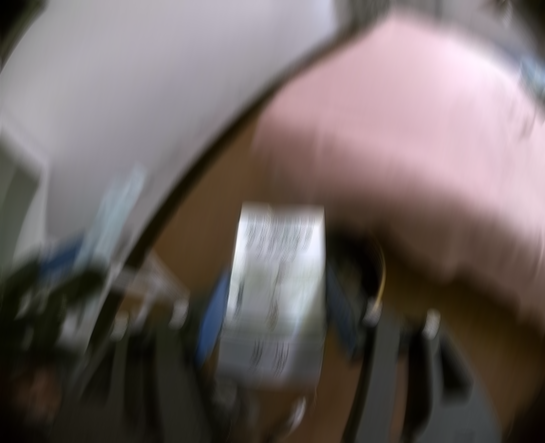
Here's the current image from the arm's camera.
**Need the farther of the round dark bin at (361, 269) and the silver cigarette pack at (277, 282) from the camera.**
The round dark bin is further away.

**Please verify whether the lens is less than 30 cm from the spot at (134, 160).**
No

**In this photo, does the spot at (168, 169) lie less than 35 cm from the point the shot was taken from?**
No

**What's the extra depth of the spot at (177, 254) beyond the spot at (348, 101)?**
43.9 cm more distance.

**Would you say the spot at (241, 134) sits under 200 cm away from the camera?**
Yes

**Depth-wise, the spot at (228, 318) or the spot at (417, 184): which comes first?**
the spot at (228, 318)

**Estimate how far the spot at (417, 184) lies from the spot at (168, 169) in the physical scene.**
My estimate is 89.5 cm.

